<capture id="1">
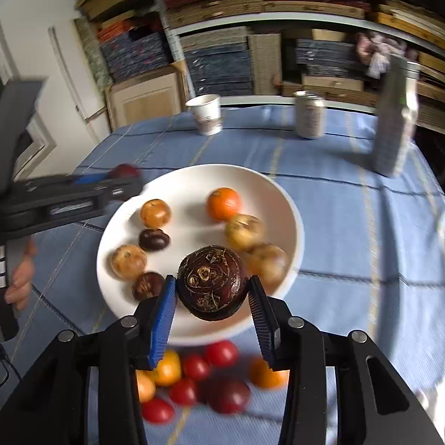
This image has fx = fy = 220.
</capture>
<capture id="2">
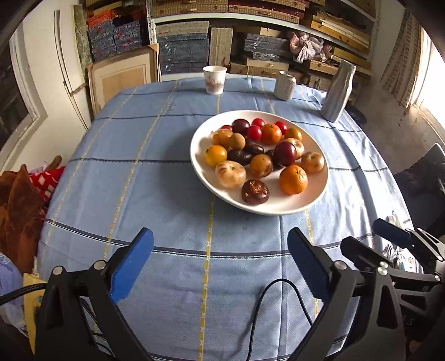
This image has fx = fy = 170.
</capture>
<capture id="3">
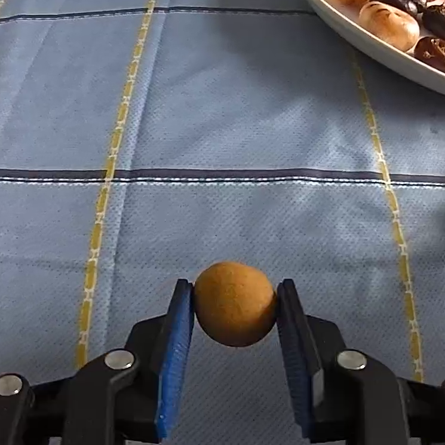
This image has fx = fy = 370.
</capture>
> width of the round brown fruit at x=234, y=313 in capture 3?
That'd be about 2.5 cm.
